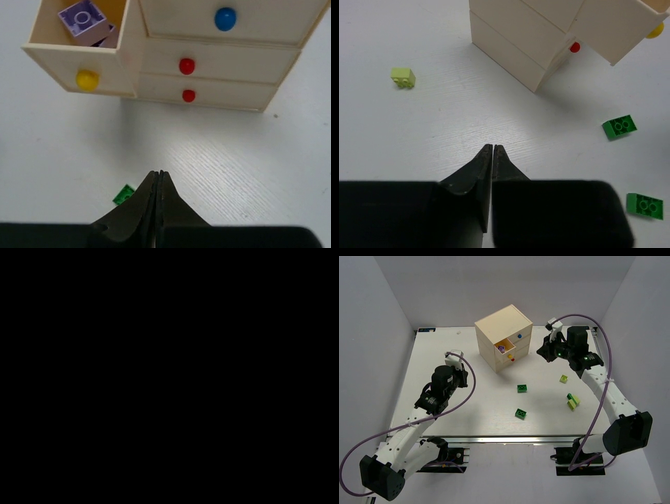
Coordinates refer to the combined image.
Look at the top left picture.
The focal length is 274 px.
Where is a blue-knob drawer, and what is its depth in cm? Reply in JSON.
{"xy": [226, 18], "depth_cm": 22.9}
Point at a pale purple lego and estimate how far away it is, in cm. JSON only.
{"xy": [83, 18], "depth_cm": 24.3}
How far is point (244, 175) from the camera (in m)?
0.40
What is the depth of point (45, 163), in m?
0.43
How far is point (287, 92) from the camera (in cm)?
42.4
